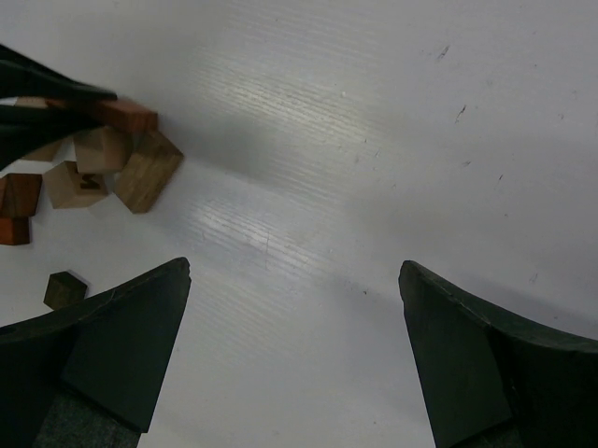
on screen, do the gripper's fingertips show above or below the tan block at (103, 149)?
The gripper's fingertips appear below the tan block at (103, 149) in the frame.
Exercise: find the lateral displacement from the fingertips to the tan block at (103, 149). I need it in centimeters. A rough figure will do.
Looks like 14 cm left.
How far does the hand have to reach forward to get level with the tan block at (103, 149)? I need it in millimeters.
128 mm.
